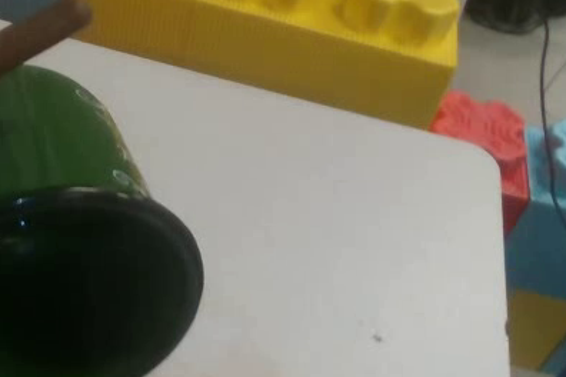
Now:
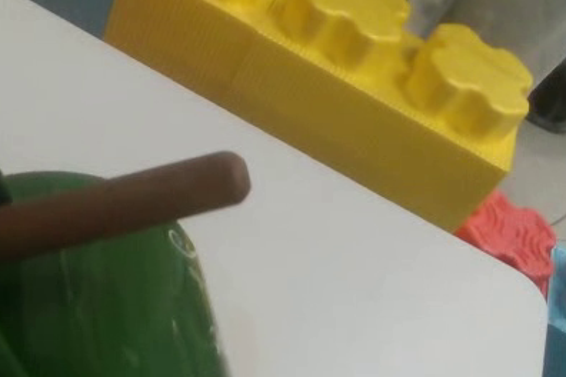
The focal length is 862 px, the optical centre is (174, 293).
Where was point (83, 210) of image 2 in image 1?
out of view
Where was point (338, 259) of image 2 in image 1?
[298, 166]
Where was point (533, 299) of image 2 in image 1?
[485, 161]
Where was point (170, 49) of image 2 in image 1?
[122, 36]
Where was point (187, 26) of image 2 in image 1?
[132, 10]
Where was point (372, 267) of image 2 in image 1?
[330, 167]
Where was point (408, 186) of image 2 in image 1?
[369, 105]
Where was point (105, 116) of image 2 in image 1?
hidden
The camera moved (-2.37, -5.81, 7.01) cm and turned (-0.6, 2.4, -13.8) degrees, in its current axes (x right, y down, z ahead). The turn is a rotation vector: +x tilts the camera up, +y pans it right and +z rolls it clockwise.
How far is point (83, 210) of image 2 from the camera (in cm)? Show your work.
Same point in image 1: out of view, so can't triangulate
Estimated depth ~ 14.1 cm
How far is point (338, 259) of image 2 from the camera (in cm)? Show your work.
Same point in image 1: (298, 166)
Lens distortion: small
Without the rotation = (298, 166) rotated by (0.6, -2.4, 13.8) degrees = (289, 186)
Parallax in y = 186 - 259 = -73 px
Pixels from centre = 186 - 293 = -107 px
Depth = (focal length * move down - pixels from centre * move ahead) / parallax = (862 * (-5.81) - (-107) * 7.01) / (-73) = (-5008.22 - (-750.07)) / (-73) = -4258.15 / (-73) = 58.3 cm
